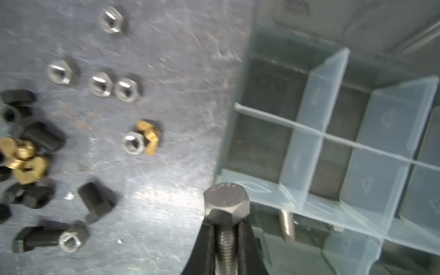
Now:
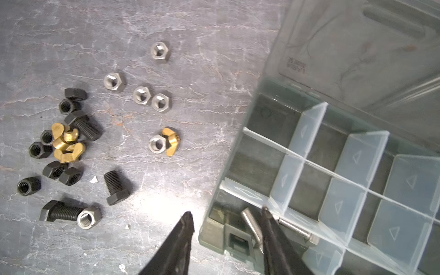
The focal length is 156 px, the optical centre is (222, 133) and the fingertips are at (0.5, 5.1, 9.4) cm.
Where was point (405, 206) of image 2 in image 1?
out of view
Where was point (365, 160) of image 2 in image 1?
[402, 122]
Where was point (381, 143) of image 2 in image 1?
[426, 95]
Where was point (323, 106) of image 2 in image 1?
[344, 56]
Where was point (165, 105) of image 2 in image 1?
[133, 92]
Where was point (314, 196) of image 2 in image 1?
[333, 173]
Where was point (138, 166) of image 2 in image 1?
[118, 173]
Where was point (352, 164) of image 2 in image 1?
[383, 130]
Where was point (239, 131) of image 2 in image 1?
[232, 111]
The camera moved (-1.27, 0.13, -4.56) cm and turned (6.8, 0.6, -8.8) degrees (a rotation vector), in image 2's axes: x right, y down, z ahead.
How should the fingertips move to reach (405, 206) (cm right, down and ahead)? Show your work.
In image 1: out of view, so can't triangulate
Depth by eye ≈ 18.3 cm
Right of the camera ≈ 21.7 cm
Down from the camera ≈ 8.1 cm
Offset = (right, down, depth) − fingertips = (21.7, 8.1, 18.3) − (0.5, 5.1, 9.4) = (21.2, 3.0, 8.9) cm
Between the fingers? no
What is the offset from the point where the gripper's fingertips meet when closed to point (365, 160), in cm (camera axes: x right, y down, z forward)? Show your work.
In image 1: (402, 122)
Lens distortion: small
Without the rotation = (402, 122) rotated by (-6.8, -0.6, 8.8) degrees = (398, 168)
Shift in x = 398 − 365 = 33 px
Pixels from centre = 398 − 222 = 176 px
Depth = (focal length × move right − pixels from centre × move ahead) ÷ shift = (156 × (-1.27) − 176 × (-4.56)) ÷ 33 = (-198.12 − (-802.56)) ÷ 33 = 604.44 ÷ 33 = 18.3 cm
Right of the camera ≈ 16.8 cm
Down from the camera ≈ 3.0 cm
Offset = (right, down, depth) − fingertips = (16.8, 3.0, 18.3) − (0.5, 5.1, 9.4) = (16.3, -2.1, 8.9) cm
Between the fingers? no
